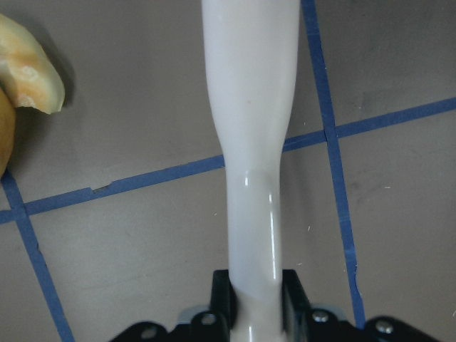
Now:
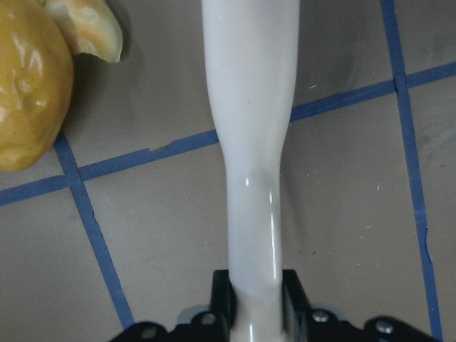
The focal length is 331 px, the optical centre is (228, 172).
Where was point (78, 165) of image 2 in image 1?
[24, 201]
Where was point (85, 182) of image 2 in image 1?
[30, 217]
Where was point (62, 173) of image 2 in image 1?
[9, 208]
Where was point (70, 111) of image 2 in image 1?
[16, 152]
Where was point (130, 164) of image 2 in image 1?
[73, 202]
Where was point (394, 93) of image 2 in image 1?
[324, 143]
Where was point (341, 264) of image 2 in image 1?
hidden
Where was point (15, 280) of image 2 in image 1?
out of view
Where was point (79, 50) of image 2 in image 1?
[19, 104]
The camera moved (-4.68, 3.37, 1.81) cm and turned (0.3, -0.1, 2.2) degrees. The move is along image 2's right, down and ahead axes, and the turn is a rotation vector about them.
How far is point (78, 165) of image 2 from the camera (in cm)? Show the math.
Same point in image 1: (24, 201)
Lens distortion: small
Without the rotation = (24, 201) rotated by (-0.3, 0.1, -2.2) degrees = (26, 211)
Shift in x = 26 - 78 = -52 px
Pixels from centre = 26 - 228 = -202 px
Depth = (focal length × move right - pixels from centre × move ahead) / shift = (331 × (-4.68) - (-202) × 1.81) / (-52) = (-1549.08 - (-365.62)) / (-52) = -1183.46 / (-52) = 22.8 cm
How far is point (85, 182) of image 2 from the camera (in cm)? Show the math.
Same point in image 1: (30, 217)
Lens distortion: small
Without the rotation = (30, 217) rotated by (-0.3, 0.1, -2.2) degrees = (33, 226)
Shift in x = 33 - 85 = -52 px
Pixels from centre = 33 - 228 = -195 px
Depth = (focal length × move right - pixels from centre × move ahead) / shift = (331 × (-4.68) - (-195) × 1.81) / (-52) = (-1549.08 - (-352.95)) / (-52) = -1196.13 / (-52) = 23.0 cm
